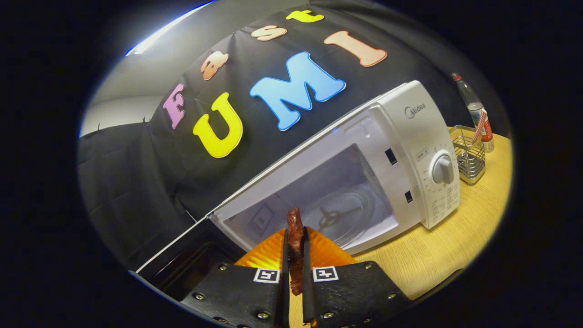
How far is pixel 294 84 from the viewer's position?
1.682 ft

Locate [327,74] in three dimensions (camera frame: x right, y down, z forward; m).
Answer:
(0.126, -0.434, 0.463)

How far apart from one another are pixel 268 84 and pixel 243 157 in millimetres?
387

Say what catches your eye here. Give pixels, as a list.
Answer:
- glass turntable (346,214)
- open microwave (410,150)
- wire basket (469,157)

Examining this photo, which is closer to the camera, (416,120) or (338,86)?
(416,120)

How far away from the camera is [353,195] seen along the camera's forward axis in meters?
0.36

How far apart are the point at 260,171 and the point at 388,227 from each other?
54.3 cm

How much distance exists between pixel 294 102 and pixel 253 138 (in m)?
0.24

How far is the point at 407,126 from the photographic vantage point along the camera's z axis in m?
0.11

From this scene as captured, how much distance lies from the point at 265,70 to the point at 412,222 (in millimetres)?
773

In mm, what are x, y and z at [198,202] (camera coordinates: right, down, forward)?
(-568, 215, 719)

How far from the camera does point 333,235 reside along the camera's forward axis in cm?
28.2

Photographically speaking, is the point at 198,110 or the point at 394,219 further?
the point at 198,110

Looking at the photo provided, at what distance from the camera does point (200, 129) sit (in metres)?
0.65

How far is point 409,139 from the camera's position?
0.379ft

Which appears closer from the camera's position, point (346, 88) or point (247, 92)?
point (346, 88)

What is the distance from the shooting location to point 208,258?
0.535 feet

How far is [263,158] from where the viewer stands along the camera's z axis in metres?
0.62
